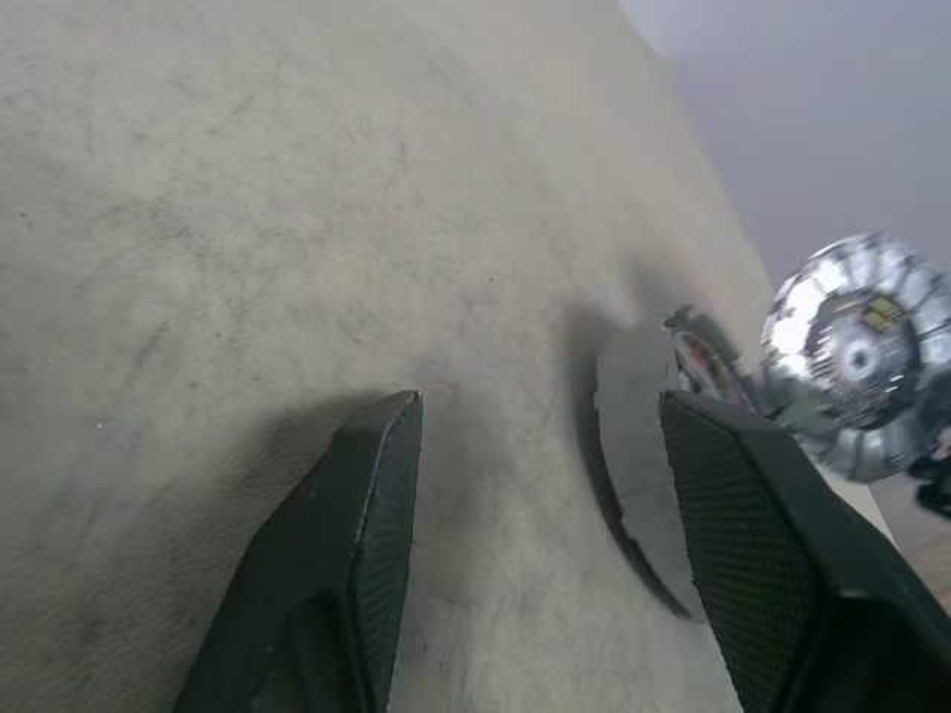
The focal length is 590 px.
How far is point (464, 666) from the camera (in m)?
0.088
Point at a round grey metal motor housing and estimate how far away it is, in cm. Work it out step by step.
Location: (856, 330)
Edges: (856, 236), (856, 480)
Span in the image = 480 - 236 = 244 px
Real span ≈ 8.1 cm
Depth = focal length · real span / span in the image = 590 · 8.1 / 244 = 19.6 cm
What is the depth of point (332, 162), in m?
0.115
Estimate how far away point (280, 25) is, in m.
0.121
